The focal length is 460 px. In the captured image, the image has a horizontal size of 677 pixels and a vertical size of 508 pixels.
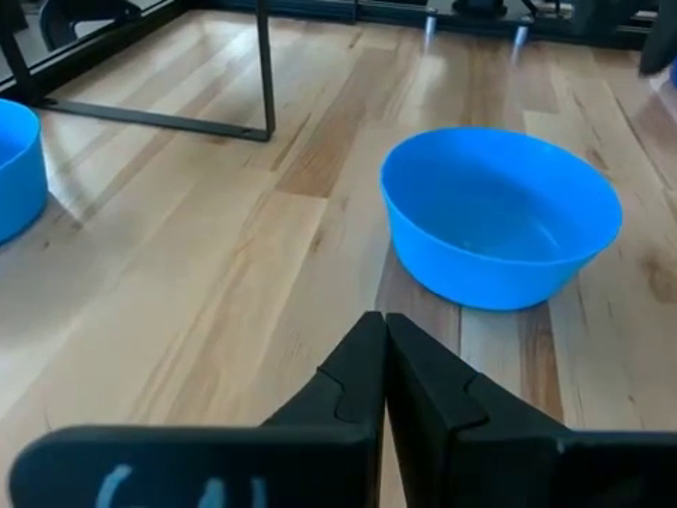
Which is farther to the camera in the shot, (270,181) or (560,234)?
(270,181)

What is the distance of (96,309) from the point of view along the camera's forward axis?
0.23m

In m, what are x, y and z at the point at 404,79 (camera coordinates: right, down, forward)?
(0.064, -0.170, 0.447)

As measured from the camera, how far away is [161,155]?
0.33 meters

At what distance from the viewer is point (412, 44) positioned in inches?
20.48

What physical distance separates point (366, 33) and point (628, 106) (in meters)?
0.30

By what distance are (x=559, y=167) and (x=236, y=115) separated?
0.835 feet

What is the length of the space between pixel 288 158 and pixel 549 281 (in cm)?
20.1

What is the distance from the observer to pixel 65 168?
31.8 cm

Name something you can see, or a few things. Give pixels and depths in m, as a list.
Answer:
- bowl [501, 232]: 0.265 m

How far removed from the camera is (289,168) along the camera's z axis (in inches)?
12.73

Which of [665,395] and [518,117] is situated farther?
[518,117]

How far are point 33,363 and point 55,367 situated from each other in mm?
11

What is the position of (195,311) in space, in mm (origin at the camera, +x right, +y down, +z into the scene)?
(-70, 28, 226)

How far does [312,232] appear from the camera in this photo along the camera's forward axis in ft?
0.90

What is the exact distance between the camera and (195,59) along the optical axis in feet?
1.54

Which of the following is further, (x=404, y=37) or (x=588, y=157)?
(x=404, y=37)

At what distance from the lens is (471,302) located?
0.23 meters
